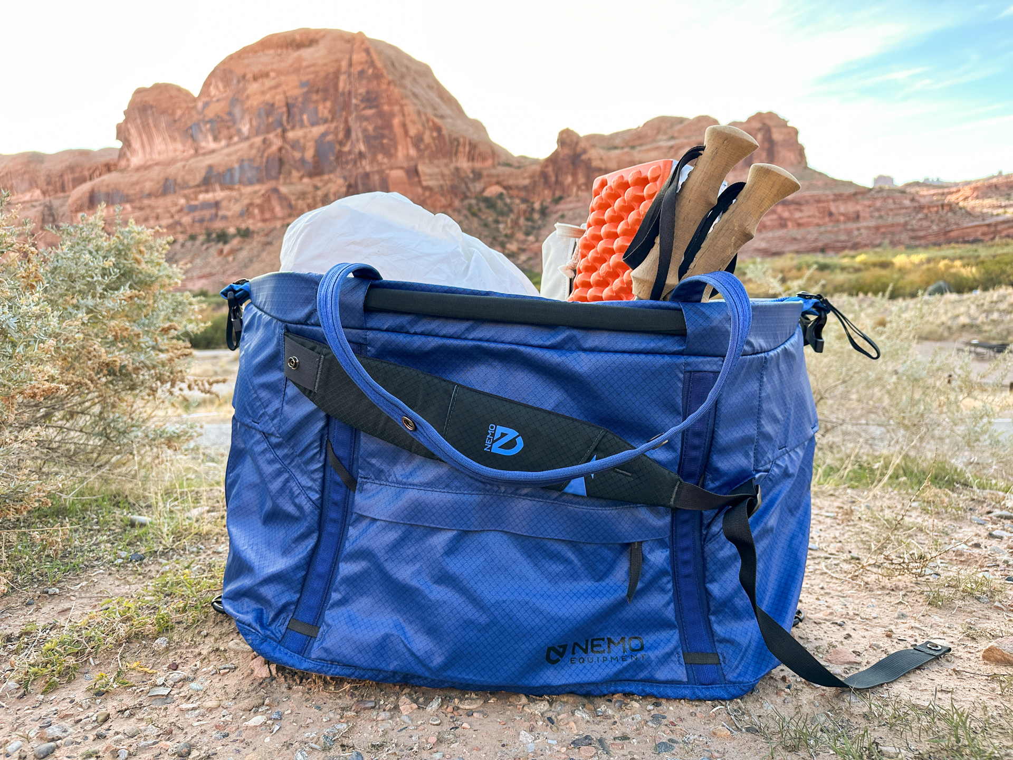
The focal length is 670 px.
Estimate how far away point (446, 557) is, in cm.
55.3
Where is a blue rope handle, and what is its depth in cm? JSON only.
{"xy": [515, 476], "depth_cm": 50.2}
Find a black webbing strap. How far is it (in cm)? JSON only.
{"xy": [483, 438], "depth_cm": 54.0}
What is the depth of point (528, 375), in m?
0.553
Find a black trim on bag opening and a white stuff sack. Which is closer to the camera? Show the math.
Black trim on bag opening: at (526, 311), depth ≈ 54.1 cm
White stuff sack: at (398, 245), depth ≈ 69.4 cm
Depths: 54.1 < 69.4
Answer: black trim on bag opening
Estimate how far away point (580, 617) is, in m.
0.548
